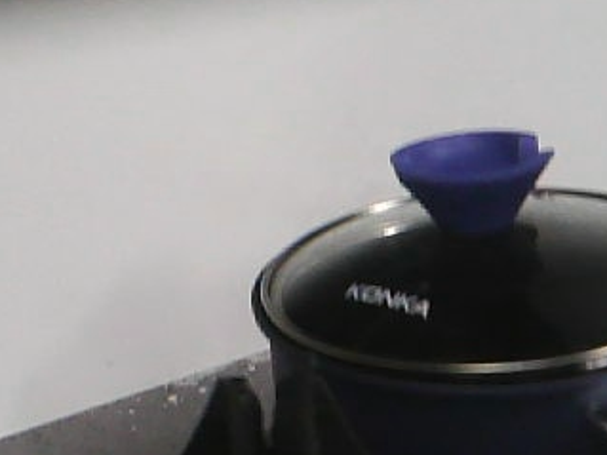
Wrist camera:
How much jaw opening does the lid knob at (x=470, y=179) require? Maybe 1.8 inches.
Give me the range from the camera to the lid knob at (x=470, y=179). Maybe 12.6 inches.
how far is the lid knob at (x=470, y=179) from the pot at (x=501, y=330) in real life Roughly 2.1 inches.
